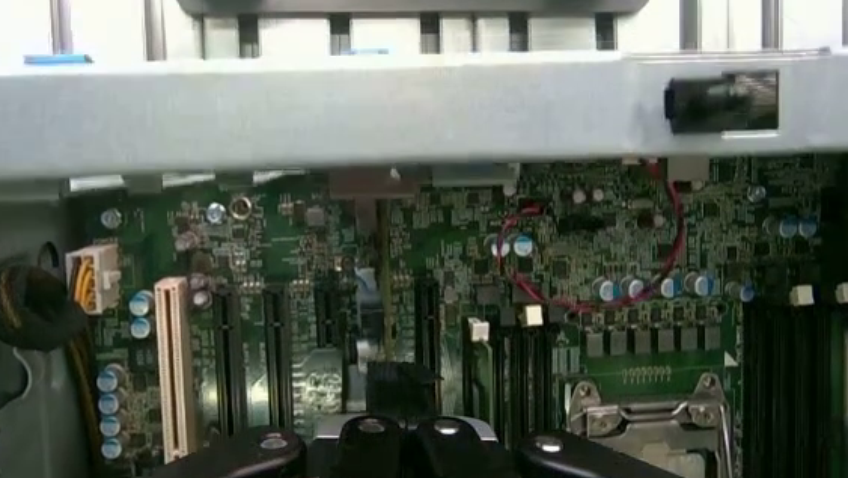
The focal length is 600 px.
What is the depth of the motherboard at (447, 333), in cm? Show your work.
Physical size ~ 27.5 cm
Opposite edges: (95, 342), (741, 327)
Size in pixels = sqrt((741 - 95)**2 + (342 - 327)**2) = 646 px
Depth = focal length * physical size / size in pixels = 600 * 27.5 / 646 = 25.5 cm
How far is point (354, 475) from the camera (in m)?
0.09
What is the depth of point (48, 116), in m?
0.09
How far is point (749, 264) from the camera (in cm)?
25.5
